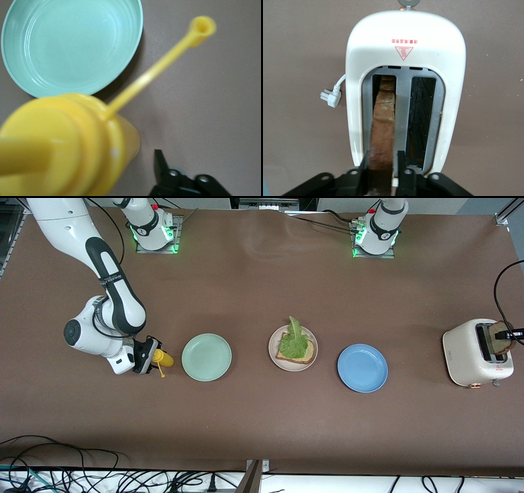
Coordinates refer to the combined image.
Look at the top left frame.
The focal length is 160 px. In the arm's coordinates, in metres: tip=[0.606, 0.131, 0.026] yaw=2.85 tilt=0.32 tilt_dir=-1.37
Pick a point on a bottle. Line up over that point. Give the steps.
Bottle: at (61, 143)
Going straight down, the gripper lands at: (126, 151)
Offset right in the picture ≈ 0.003 m
Offset up in the picture ≈ 0.026 m
Picture right, in the arm's axes = (cos(yaw), sin(yaw)) = (cos(2.85), sin(2.85)) = (-0.958, 0.287)
Picture up, in the arm's axes = (-sin(yaw), cos(yaw)) = (-0.287, -0.958)
Move = offset right · picture right + offset up · picture up = 0.003 · (-0.958, 0.287) + 0.026 · (-0.287, -0.958) = (-0.010, -0.024) m
Target = tip + move = (0.606, 0.131) + (-0.010, -0.024) = (0.596, 0.107) m
Distance to move = √((-0.010)² + (-0.024)²) = 0.026 m
Already lined up (within 0.02 m)? 0.026 ≥ 0.02, so no
